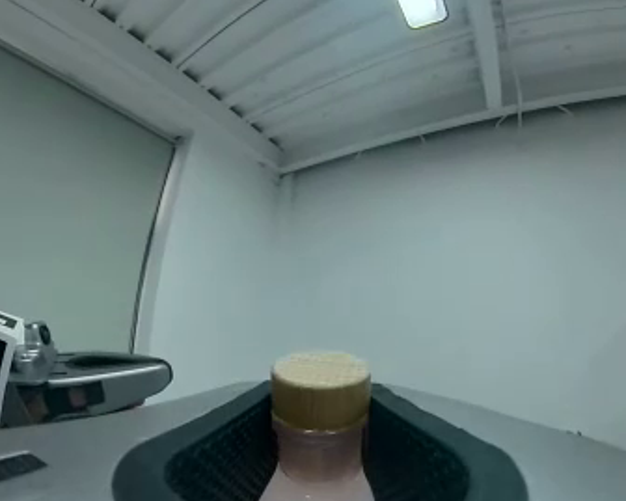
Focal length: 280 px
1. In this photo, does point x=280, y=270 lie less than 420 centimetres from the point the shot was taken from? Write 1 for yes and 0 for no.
1
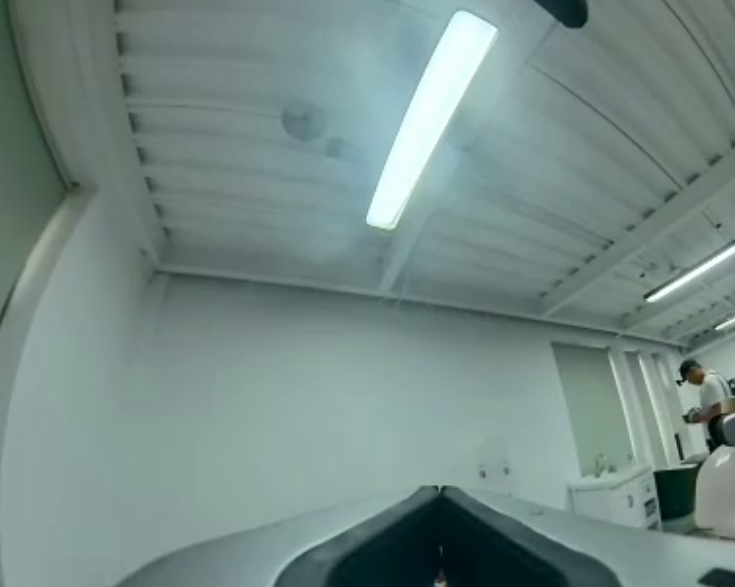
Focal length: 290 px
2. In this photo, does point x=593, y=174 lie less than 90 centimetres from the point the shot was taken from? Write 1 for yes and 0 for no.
0
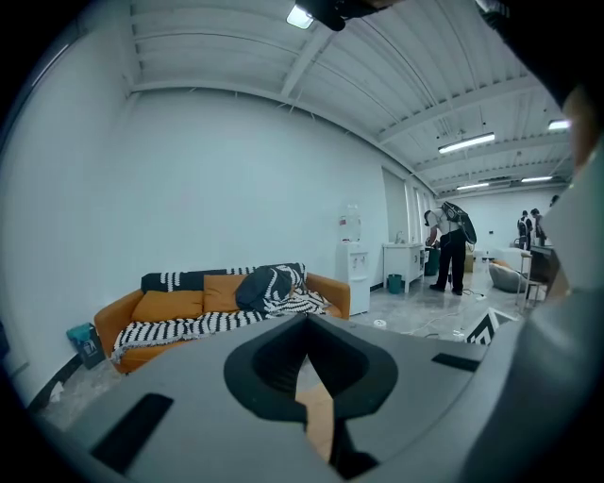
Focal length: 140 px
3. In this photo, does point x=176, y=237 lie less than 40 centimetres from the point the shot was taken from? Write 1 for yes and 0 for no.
0
